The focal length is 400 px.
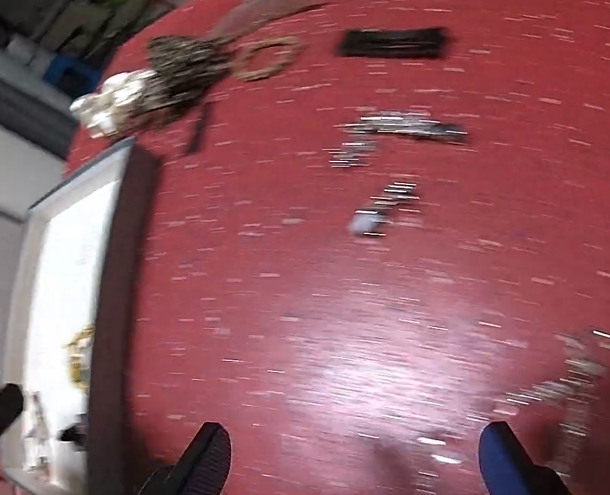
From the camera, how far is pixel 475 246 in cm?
17.7

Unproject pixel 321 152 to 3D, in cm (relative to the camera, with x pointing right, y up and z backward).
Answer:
(0.9, 5.8, -24.3)

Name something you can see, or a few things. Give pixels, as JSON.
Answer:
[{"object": "silvery chain", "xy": [579, 370]}]

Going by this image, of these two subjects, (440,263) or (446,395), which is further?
(440,263)

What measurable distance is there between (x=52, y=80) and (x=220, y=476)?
195.1cm

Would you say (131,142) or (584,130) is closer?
(584,130)

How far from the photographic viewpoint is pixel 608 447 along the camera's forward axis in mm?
116

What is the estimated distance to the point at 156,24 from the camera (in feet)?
1.61

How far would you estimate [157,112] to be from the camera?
36.4 centimetres

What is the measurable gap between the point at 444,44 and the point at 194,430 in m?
0.29

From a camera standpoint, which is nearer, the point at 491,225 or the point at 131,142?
the point at 491,225

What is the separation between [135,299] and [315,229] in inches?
5.87

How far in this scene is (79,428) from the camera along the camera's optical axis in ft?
0.78

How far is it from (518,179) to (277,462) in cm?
18.9

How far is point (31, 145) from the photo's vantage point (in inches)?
52.84

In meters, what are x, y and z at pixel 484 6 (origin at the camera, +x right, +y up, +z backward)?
(0.120, 0.184, -0.235)

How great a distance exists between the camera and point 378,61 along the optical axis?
0.25 m

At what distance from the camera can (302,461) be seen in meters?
0.18
